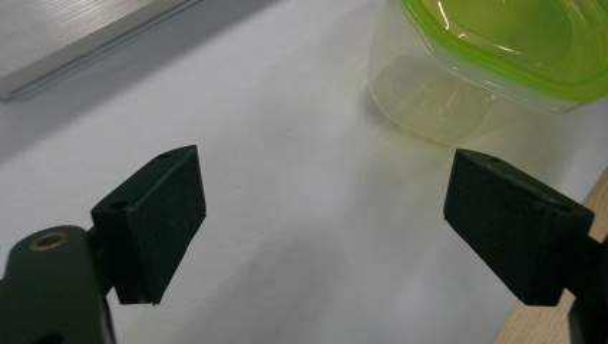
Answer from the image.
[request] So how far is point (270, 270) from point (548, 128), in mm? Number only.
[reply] 171
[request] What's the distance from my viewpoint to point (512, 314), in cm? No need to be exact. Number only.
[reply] 13
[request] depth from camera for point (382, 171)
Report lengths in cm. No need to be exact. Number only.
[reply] 16
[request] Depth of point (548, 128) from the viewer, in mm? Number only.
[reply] 174
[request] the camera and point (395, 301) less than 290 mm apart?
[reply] Yes
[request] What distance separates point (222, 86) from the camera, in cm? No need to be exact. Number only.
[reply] 19
